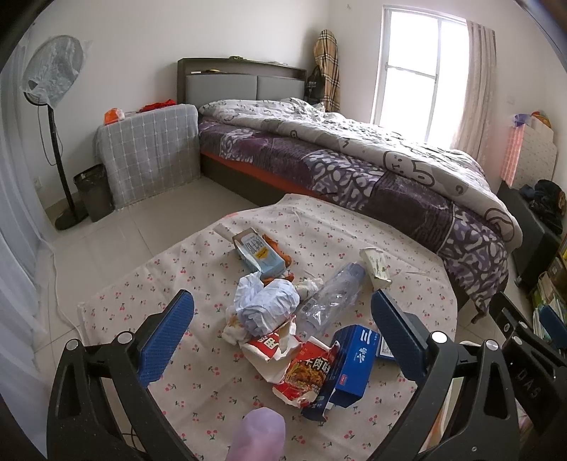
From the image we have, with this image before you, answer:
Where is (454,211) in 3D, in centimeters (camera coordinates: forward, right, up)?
(52.9, 53.7, 6.3)

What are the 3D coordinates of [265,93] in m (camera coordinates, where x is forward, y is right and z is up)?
(1.823, -0.179, 1.352)

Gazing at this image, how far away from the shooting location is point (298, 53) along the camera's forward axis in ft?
6.309

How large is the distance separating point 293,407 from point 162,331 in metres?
0.252

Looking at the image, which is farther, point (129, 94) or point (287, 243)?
point (129, 94)

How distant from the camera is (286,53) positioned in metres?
1.835

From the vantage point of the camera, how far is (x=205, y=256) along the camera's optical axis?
44.9 cm

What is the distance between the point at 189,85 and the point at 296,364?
71.27 inches

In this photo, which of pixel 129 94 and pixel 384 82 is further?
pixel 384 82

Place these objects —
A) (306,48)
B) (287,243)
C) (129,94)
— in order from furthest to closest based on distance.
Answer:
(306,48), (129,94), (287,243)

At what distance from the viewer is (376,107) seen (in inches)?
89.12

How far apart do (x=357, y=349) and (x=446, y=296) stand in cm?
29.4

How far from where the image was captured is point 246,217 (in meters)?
0.574

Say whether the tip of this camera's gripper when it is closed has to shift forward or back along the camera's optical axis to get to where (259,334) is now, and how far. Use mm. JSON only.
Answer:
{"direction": "forward", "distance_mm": 157}

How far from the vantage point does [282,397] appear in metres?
0.221

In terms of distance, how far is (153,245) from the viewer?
2.793 ft

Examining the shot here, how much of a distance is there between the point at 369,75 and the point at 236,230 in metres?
2.755

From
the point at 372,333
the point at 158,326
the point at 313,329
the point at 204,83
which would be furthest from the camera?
the point at 204,83

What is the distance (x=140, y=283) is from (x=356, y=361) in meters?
0.410

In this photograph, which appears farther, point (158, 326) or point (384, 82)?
point (384, 82)

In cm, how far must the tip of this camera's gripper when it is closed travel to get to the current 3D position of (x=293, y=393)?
18.3

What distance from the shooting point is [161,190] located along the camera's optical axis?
1.232 meters

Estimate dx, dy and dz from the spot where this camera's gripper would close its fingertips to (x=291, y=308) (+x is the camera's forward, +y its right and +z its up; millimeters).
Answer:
(185, 13, -80)

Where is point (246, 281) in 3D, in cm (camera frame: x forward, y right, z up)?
(31.3, -5.4, -7.3)

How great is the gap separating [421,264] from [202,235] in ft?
1.774

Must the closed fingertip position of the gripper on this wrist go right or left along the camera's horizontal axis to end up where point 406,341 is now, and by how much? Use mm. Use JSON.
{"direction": "right", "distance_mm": 51}

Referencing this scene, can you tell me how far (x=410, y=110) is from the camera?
2005 mm
